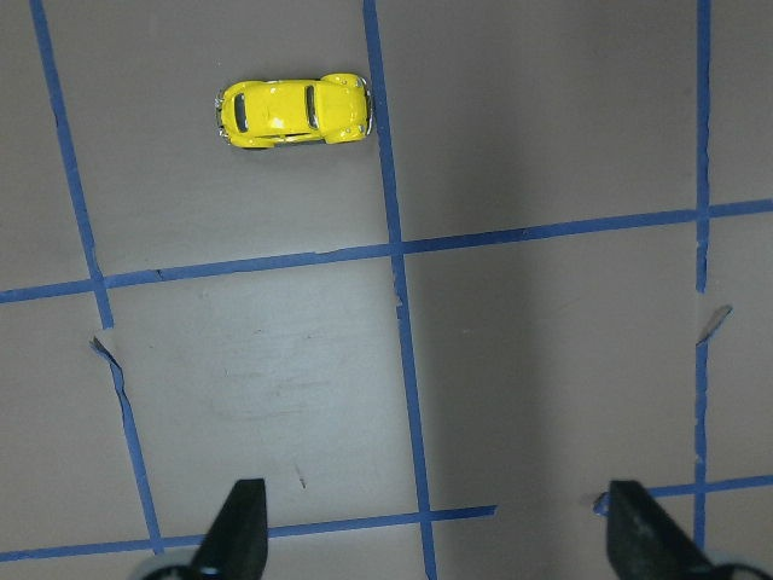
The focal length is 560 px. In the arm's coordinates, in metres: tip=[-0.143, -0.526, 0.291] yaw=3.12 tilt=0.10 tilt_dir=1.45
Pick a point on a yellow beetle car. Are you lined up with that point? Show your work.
Yellow beetle car: at (261, 114)
Where the gripper would land: (408, 288)
Error right in the picture ≈ -0.104 m
Error up in the picture ≈ 0.134 m
Picture right, in the arm's axes = (cos(yaw), sin(yaw)) = (cos(3.12), sin(3.12)) = (-1.000, 0.022)
Picture up, in the arm's axes = (-sin(yaw), cos(yaw)) = (-0.022, -1.000)
Move = error right × picture right + error up × picture up = -0.104 × (-1.000, 0.022) + 0.134 × (-0.022, -1.000) = (0.101, -0.136) m
Target = tip + move = (-0.143, -0.526) + (0.101, -0.136) = (-0.042, -0.662) m
Distance to move = √(0.101² + (-0.136)²) = 0.169 m
Lined up (within 0.02 m)? 0.169 ≥ 0.02, so no
